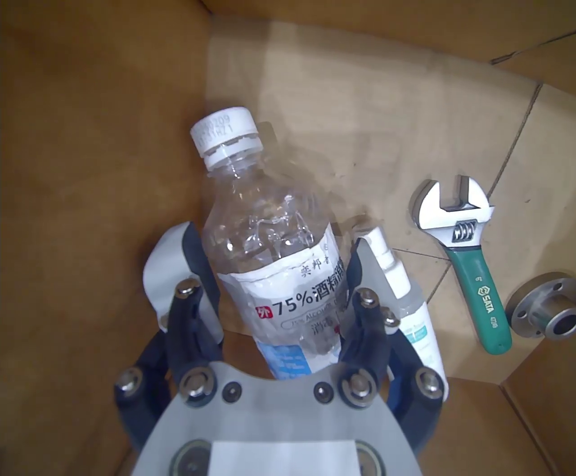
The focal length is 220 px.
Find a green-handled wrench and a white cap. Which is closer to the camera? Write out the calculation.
Green-handled wrench: at (456, 227), depth: about 12.9 cm
White cap: at (228, 124), depth: about 9.9 cm
Comparison: 9.9 < 12.9
Closer to the camera: white cap
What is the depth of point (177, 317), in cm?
8.0
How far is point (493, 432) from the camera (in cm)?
14.3
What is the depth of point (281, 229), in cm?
9.7
